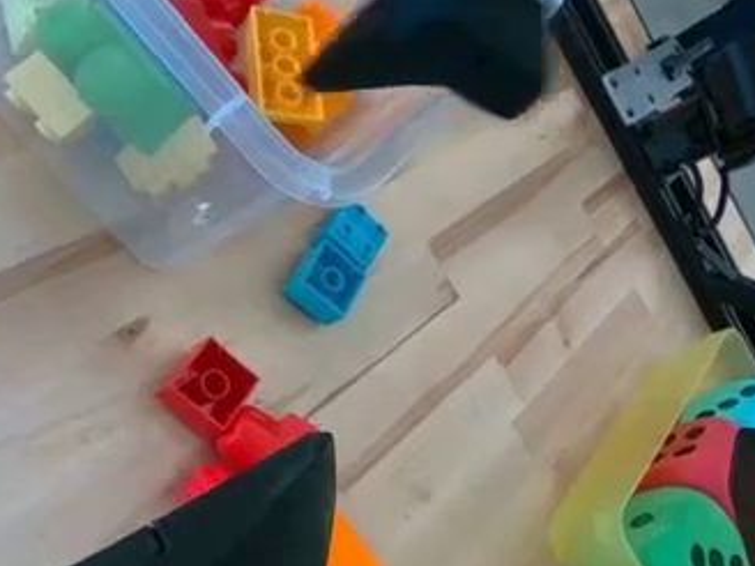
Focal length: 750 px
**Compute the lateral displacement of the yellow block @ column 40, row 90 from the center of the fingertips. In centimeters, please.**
I'd say 17.6 cm to the left.

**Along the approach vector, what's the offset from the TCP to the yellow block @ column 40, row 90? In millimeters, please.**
Approx. 200 mm.

